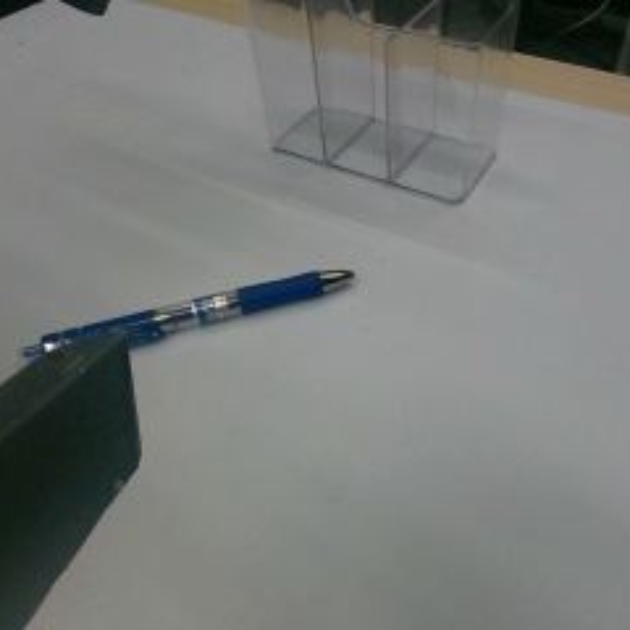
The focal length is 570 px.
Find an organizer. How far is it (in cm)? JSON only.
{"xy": [381, 72], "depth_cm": 27.0}
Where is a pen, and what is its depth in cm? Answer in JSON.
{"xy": [148, 324], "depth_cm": 25.2}
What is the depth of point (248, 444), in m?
0.22
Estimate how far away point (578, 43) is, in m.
1.73
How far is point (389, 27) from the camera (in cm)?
25.3
